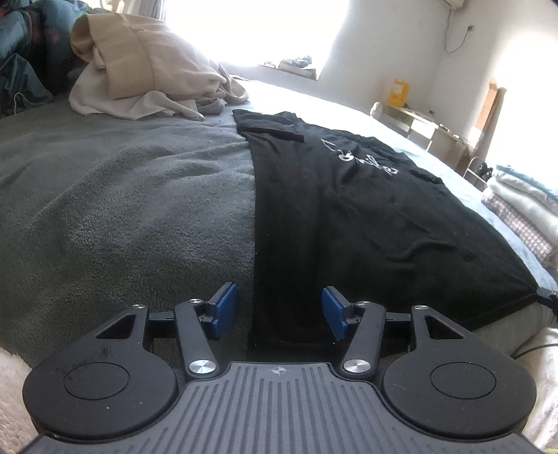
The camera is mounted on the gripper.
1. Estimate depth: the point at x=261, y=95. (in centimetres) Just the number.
88
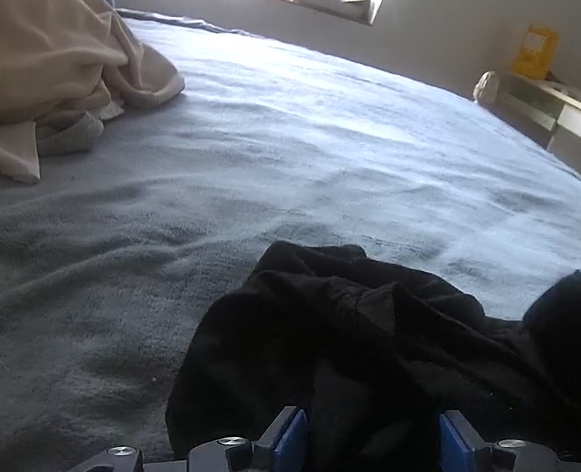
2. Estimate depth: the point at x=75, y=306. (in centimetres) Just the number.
25
